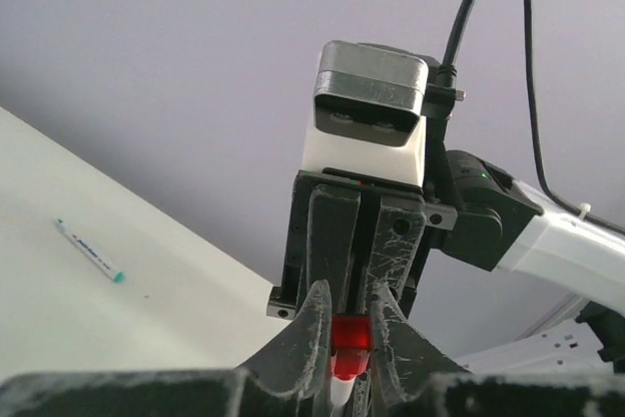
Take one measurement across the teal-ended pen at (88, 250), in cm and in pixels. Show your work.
Actual span ≈ 10.9 cm
Edge pixels: (56, 221), (121, 280)
Span in pixels = √((121 − 56)² + (280 − 221)²) = 88 px
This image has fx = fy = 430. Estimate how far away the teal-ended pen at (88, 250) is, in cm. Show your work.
Distance = focal length × actual span ÷ span in pixels = 430 × 10.9 ÷ 88 = 53.3 cm
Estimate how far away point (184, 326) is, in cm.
51.8
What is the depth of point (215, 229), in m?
0.741
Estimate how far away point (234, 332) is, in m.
0.561
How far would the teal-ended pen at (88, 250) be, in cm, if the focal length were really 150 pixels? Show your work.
Distance = focal length × actual span ÷ span in pixels = 150 × 10.9 ÷ 88 = 18.6 cm
